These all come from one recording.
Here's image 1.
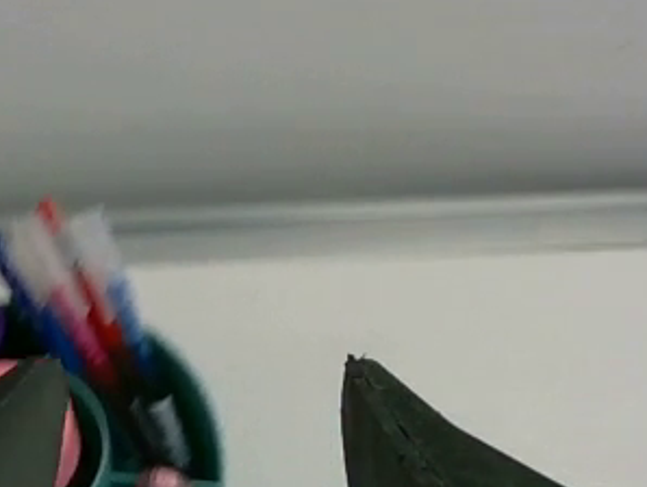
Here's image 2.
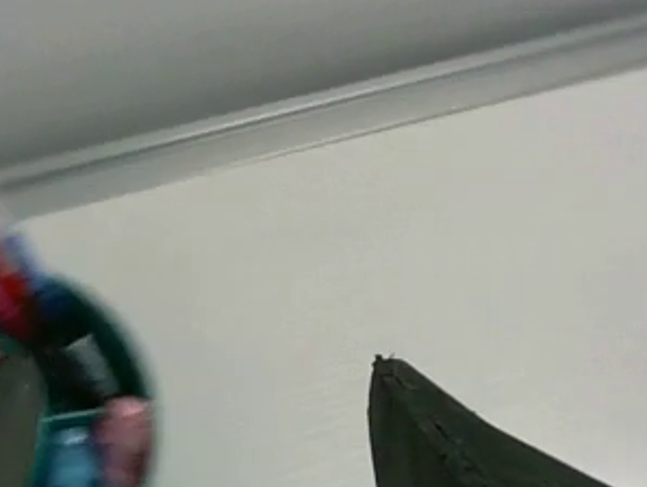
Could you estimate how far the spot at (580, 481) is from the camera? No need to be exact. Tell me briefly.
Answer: About 9 cm.
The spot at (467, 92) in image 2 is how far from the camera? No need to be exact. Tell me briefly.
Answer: Close to 59 cm.
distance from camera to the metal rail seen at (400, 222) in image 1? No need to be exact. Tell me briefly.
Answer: 53 cm, roughly.
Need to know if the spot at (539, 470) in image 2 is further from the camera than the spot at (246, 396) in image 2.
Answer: Nope.
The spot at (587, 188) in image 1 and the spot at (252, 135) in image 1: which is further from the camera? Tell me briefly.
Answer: The spot at (587, 188) in image 1, by depth.
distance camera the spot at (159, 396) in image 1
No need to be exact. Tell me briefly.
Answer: The depth is 34 cm.
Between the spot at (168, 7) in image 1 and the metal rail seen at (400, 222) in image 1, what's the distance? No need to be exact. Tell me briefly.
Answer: roughly 20 cm
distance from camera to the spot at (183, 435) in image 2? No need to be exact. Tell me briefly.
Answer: Maybe 42 cm.
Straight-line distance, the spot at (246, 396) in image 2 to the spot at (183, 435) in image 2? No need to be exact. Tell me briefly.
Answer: roughly 4 cm
